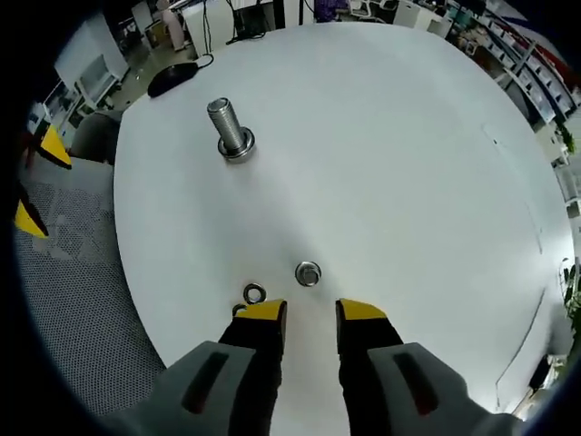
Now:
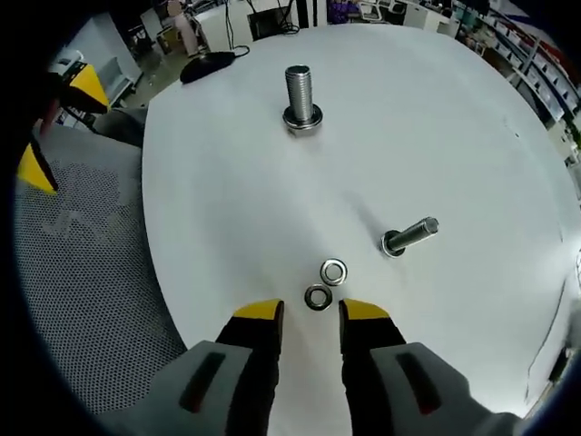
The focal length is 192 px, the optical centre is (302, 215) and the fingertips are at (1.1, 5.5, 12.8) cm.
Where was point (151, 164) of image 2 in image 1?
[122, 183]
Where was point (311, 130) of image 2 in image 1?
[244, 156]
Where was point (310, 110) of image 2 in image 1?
[241, 138]
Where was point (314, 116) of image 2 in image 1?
[245, 143]
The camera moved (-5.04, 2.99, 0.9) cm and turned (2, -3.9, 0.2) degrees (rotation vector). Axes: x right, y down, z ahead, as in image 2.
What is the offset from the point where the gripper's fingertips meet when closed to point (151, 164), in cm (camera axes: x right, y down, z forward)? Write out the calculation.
Same point in image 1: (122, 183)
Lens distortion: too large to triangulate
Depth by eye: about 18.7 cm
Right of the camera: about -20.1 cm
Down from the camera: about -6.7 cm
From the fingertips = (right, down, depth) - fingertips = (-20.1, -6.7, 18.7) - (1.1, 5.5, 12.8) = (-21.2, -12.2, 5.9) cm
Between the fingers? no
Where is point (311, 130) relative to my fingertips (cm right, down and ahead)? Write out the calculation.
Same point in image 1: (244, 156)
Lens distortion: too large to triangulate
Depth by eye: about 16.4 cm
Right of the camera: about 0.8 cm
Down from the camera: about -7.9 cm
From the fingertips = (right, down, depth) - fingertips = (0.8, -7.9, 16.4) - (1.1, 5.5, 12.8) = (-0.3, -13.4, 3.6) cm
Between the fingers? no
